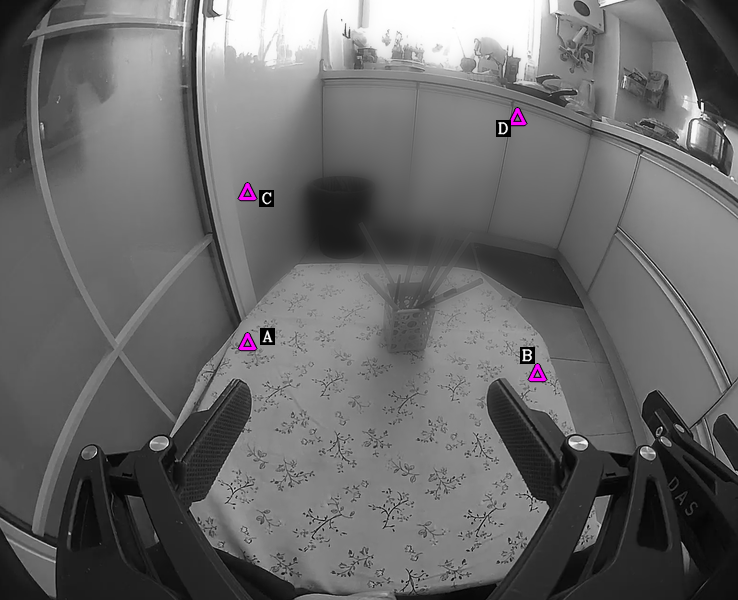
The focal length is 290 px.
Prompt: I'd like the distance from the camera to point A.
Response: Roughly 0.506 metres

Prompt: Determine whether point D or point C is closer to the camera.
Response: Point C

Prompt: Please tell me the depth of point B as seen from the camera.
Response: Roughly 0.467 metres

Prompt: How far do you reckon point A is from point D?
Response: Roughly 1.267 metres

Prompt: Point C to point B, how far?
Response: Roughly 0.796 metres

